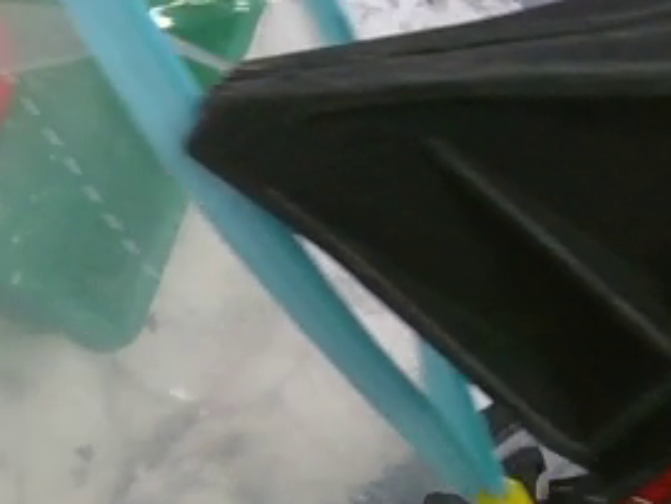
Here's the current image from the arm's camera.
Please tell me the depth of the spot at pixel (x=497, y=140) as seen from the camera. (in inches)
5.8 inches
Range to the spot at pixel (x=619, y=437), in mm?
153 millimeters
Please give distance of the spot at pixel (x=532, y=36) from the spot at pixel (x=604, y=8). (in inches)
0.5 inches
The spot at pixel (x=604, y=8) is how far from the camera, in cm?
15.2 centimeters
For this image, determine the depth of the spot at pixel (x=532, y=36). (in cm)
14.8 centimeters
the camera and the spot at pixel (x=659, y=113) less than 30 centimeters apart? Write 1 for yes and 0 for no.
1
